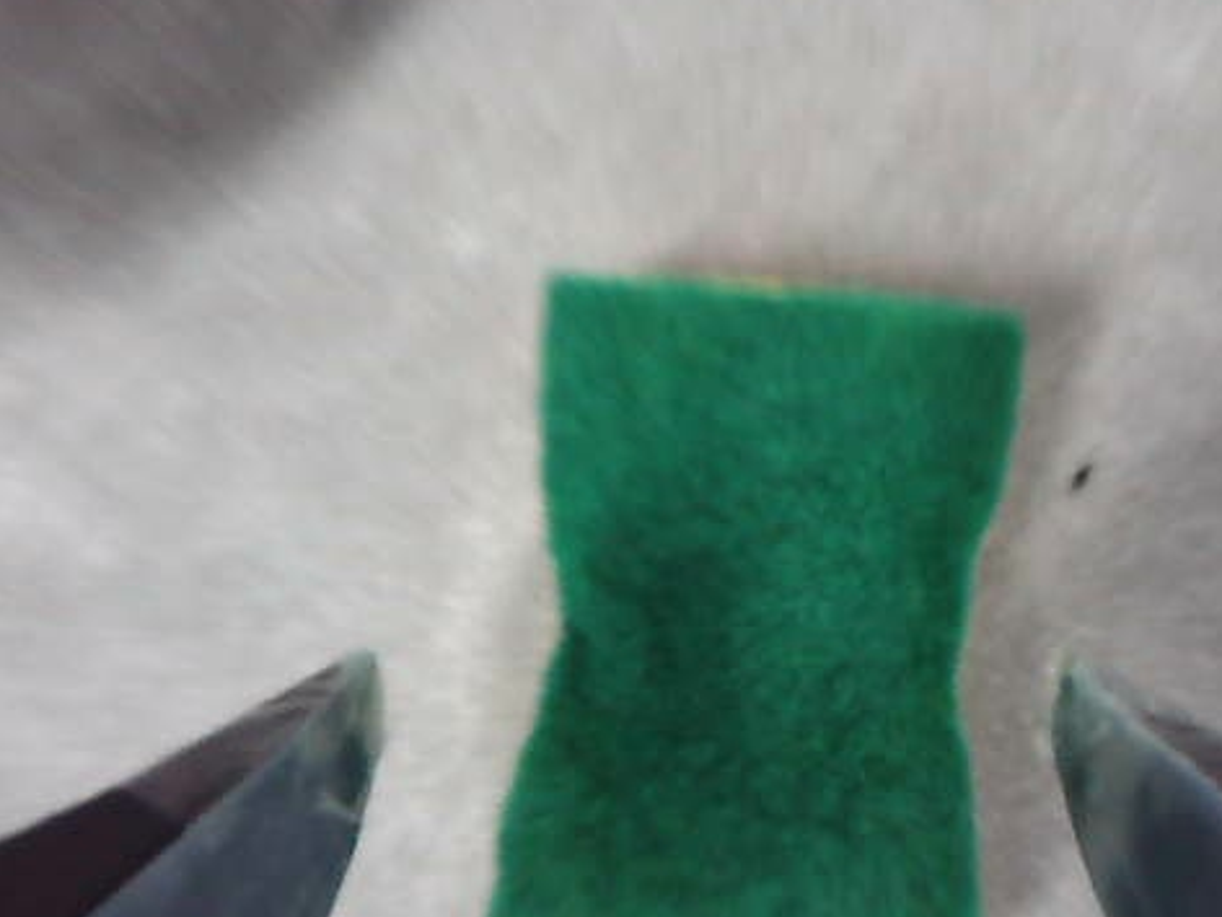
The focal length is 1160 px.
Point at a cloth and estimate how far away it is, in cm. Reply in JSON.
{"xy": [765, 708], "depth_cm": 16.1}
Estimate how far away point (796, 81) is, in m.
0.201
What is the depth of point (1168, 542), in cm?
19.3
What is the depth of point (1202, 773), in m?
0.102
